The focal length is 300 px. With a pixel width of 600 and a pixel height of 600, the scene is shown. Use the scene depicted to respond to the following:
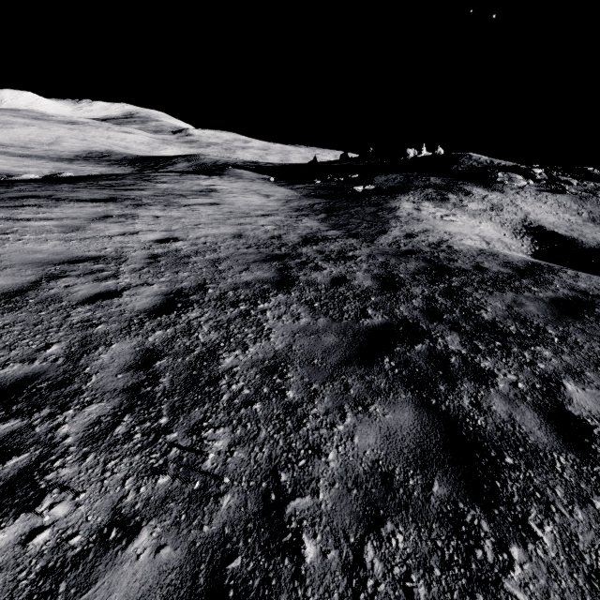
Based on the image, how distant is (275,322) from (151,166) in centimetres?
7554

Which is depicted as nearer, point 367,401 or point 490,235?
point 367,401

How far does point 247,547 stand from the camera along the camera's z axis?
1710 mm

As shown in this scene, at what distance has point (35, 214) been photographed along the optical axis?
8.11m

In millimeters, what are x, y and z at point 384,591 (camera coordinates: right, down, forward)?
(440, 1509, 1556)

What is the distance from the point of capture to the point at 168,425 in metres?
2.48

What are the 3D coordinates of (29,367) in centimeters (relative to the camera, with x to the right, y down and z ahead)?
(-266, 67, 295)

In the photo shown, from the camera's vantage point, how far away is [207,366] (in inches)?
128

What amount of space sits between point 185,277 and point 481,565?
5.48 metres

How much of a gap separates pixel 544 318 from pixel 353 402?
410cm

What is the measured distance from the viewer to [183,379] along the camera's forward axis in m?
3.02

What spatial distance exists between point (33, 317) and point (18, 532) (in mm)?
3004

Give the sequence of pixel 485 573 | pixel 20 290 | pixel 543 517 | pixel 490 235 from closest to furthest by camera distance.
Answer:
1. pixel 485 573
2. pixel 543 517
3. pixel 20 290
4. pixel 490 235

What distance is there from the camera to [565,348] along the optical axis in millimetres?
4016

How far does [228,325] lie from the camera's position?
4.09m

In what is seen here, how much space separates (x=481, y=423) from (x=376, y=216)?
12.4m

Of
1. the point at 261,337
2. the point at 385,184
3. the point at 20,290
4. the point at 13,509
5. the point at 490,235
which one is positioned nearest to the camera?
the point at 13,509

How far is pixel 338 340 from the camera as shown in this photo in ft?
12.8

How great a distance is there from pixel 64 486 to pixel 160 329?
6.91 ft

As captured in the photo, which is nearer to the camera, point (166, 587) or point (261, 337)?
point (166, 587)

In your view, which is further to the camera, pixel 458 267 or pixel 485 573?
pixel 458 267

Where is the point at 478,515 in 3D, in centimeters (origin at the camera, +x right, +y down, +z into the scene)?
(115, 139, 194)

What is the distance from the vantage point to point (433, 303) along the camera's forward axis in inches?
208
